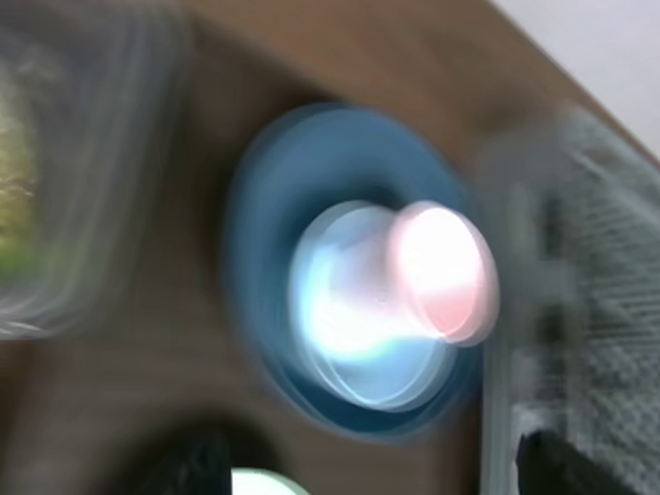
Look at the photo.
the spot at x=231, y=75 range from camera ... 340 millimeters.
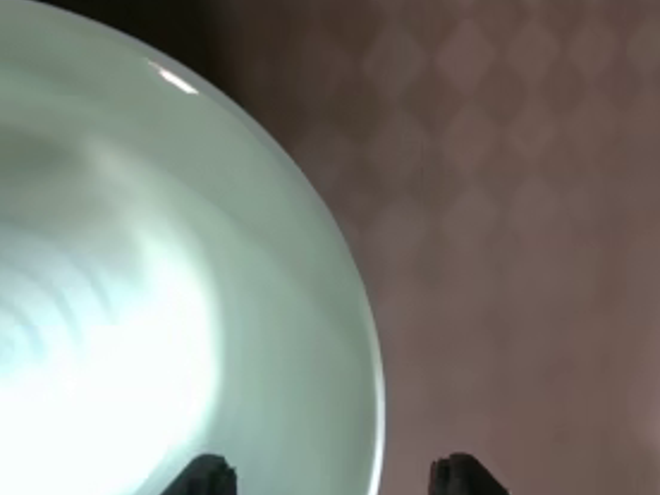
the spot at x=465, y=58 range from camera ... 164 millimeters.
